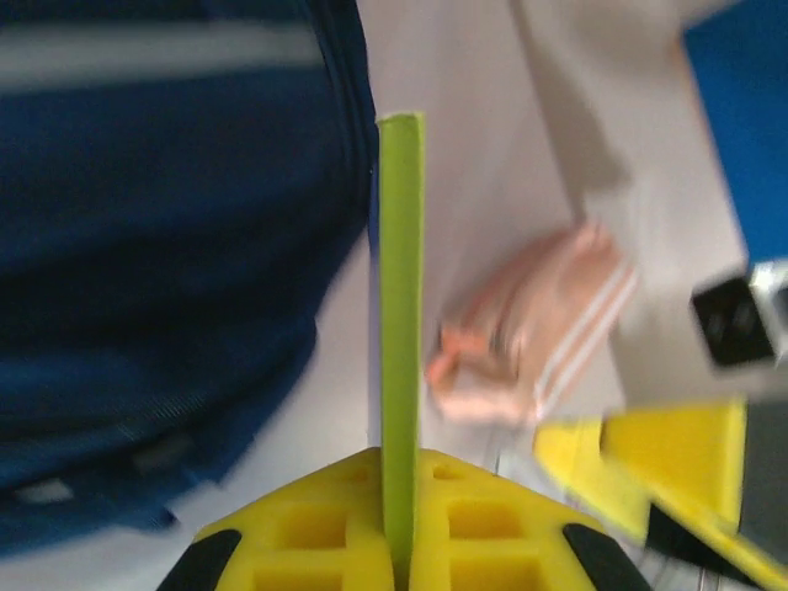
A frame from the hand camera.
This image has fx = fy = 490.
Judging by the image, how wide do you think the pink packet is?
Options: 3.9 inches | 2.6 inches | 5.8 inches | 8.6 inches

3.9 inches

